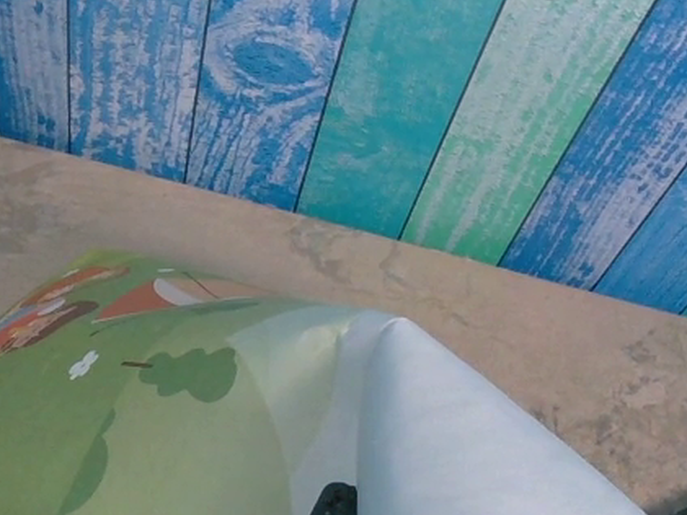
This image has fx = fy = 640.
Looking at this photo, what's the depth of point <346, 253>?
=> Close to 51.7 cm.
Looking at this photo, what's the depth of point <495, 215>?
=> Close to 54.5 cm.
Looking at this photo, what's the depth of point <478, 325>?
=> Close to 49.8 cm.
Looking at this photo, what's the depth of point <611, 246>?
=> Close to 55.8 cm.
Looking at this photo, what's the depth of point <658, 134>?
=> Close to 48.7 cm.
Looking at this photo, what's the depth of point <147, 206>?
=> Close to 49.3 cm.
